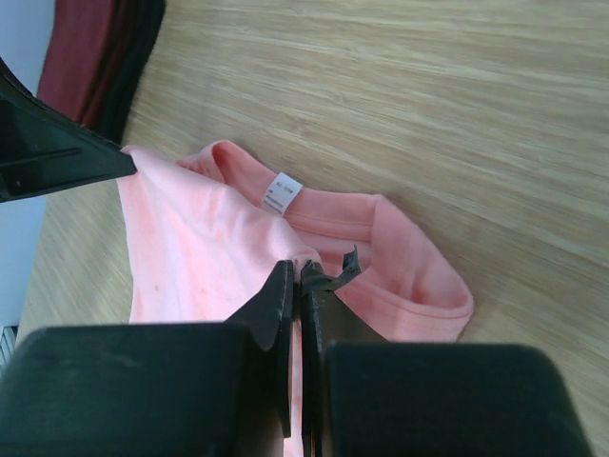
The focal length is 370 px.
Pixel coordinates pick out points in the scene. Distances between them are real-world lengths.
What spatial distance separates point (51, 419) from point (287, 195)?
22.2 centimetres

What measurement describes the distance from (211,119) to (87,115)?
0.184 meters

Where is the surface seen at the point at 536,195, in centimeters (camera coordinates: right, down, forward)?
(10.3, -1.5, 16.6)

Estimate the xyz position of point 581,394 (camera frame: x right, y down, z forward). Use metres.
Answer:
(0.113, 0.068, 0.151)

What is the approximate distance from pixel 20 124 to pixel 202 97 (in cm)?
14.7

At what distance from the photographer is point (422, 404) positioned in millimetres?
31

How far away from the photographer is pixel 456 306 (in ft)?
0.586

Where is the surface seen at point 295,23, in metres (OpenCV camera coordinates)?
(-0.008, -0.149, 0.269)

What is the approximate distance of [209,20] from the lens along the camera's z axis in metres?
0.339

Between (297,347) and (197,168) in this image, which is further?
(197,168)

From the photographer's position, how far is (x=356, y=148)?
22.9cm

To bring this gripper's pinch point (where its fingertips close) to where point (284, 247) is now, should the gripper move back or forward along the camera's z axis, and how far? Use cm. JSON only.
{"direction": "forward", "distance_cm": 3.5}

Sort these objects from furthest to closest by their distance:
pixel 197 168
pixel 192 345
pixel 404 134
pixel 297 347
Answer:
pixel 197 168 → pixel 404 134 → pixel 297 347 → pixel 192 345

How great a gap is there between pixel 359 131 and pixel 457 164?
65mm

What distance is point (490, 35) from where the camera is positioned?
0.182 meters

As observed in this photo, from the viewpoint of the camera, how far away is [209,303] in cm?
24.7

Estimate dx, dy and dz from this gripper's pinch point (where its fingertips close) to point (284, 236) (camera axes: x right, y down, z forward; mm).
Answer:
(-8, -14, 41)

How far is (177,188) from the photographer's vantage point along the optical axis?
0.809ft

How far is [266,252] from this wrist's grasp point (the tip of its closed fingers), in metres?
0.049

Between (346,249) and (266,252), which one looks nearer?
(266,252)

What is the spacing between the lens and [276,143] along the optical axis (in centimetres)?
27.3

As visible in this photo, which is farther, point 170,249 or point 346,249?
point 170,249

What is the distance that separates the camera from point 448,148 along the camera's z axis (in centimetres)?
19.2

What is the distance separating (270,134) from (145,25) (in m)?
0.235

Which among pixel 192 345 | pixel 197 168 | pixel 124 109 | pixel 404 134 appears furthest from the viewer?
pixel 124 109

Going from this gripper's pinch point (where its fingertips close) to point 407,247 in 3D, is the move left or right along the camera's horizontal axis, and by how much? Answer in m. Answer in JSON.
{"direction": "right", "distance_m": 0.056}
